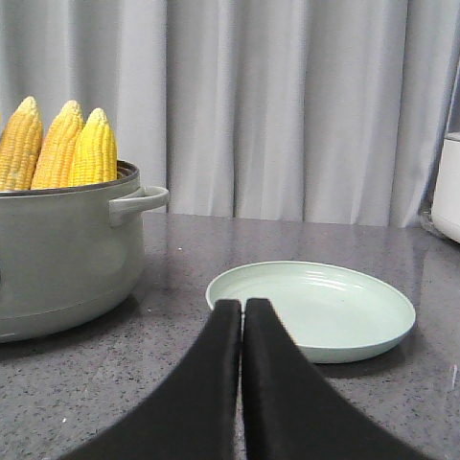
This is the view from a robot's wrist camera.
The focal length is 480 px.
To line up the gripper with the corn, which way, right or left, should the gripper be moved in the camera's view?
Answer:
Left.
If I tell the robot to shift its gripper leftward in the camera frame, will that help it reach the corn?
Answer:
Yes.
